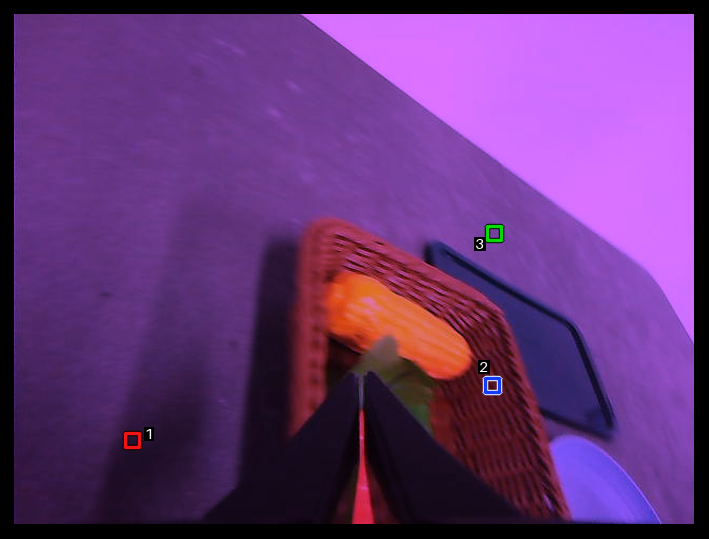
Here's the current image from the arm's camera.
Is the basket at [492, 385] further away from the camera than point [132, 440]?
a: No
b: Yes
b
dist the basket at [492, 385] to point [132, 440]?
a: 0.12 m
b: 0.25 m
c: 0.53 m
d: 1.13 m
b
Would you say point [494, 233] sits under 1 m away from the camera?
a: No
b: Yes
b
